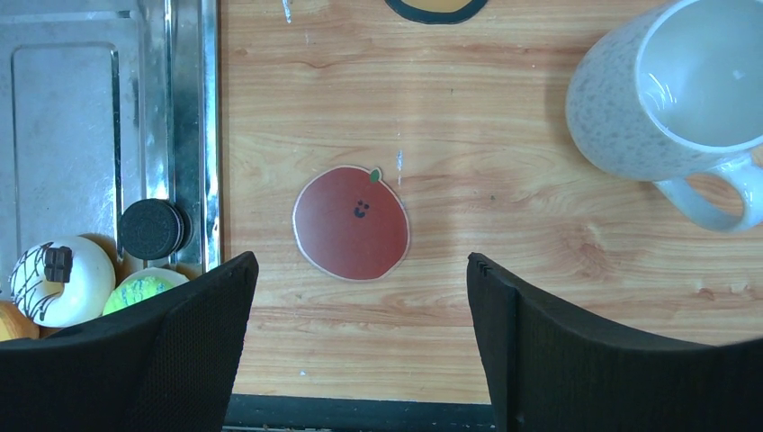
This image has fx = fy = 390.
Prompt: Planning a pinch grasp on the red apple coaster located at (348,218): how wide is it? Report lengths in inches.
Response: That'd be about 3.2 inches.

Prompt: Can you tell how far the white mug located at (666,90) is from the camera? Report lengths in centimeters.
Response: The depth is 25.3 centimeters.

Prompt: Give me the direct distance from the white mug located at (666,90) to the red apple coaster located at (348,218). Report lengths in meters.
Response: Approximately 0.231 meters.

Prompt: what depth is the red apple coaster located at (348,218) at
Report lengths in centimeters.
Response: About 28.5 centimeters from the camera.

